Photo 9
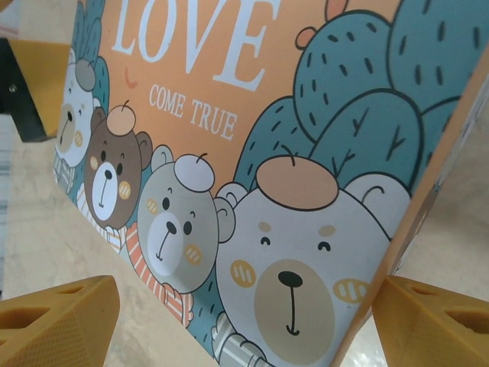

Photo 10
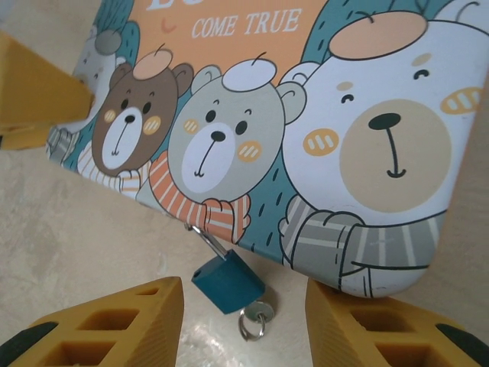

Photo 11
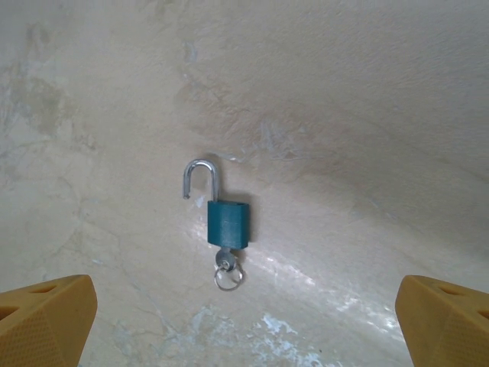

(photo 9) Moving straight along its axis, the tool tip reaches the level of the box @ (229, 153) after 12 mm.
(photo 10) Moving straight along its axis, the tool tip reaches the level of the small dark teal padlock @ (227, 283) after 27 mm.
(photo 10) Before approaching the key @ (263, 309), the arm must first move 7 mm to the right and 47 mm down.
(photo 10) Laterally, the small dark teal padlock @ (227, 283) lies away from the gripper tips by 9 mm to the left.
